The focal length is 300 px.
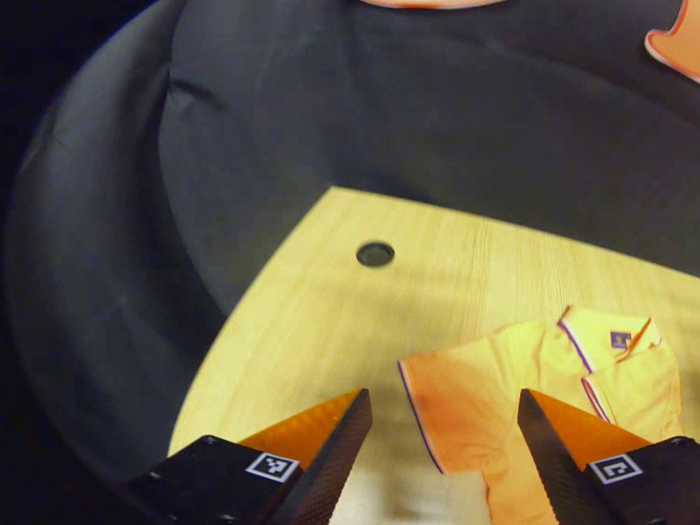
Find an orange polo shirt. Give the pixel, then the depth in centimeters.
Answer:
[507,371], 27.4 centimeters

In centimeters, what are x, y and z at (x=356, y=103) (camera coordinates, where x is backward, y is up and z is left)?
(-41.0, 28.3, 1.1)

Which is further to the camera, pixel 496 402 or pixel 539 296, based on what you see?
pixel 539 296

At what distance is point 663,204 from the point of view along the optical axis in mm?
258

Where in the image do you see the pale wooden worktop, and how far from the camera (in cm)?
(336, 317), 36.7 cm

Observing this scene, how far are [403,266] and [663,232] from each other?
0.473 metres

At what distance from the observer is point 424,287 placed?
1.272 ft

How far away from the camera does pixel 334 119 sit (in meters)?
0.449

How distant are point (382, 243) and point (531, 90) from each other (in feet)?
1.104

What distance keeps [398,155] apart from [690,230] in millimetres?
557

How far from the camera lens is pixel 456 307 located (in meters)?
0.357

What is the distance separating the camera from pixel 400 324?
13.76 inches

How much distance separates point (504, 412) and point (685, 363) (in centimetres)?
33.1

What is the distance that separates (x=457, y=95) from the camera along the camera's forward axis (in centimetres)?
32.6

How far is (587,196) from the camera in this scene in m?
0.335

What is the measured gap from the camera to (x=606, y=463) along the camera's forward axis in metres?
0.042

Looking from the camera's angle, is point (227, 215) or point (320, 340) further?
point (227, 215)

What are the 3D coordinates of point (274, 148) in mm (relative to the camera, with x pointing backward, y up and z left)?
(-487, 226, 150)
